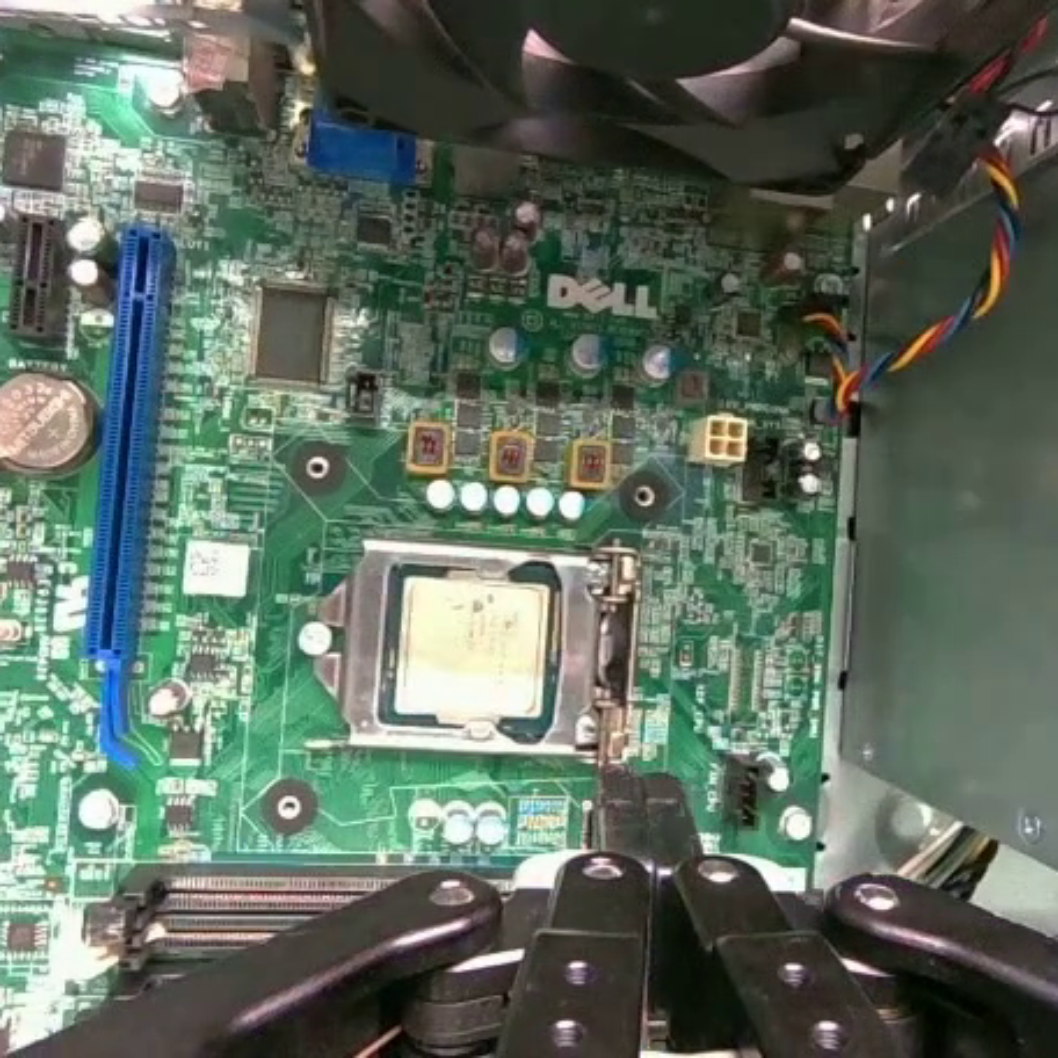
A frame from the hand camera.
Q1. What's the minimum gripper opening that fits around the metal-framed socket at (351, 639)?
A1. about 58 mm

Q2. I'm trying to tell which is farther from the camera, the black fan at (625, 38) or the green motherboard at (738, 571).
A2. the green motherboard

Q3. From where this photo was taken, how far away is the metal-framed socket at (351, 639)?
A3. about 204 mm

